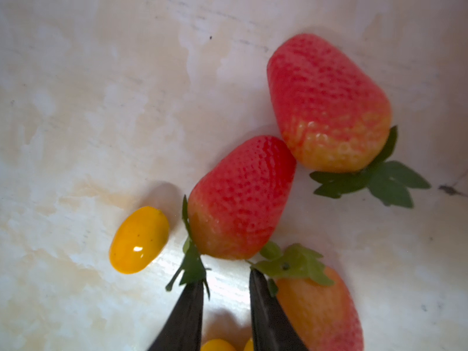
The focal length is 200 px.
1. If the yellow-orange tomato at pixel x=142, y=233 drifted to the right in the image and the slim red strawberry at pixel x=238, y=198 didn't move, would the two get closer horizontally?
yes
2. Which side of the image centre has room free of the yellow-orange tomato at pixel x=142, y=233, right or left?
right
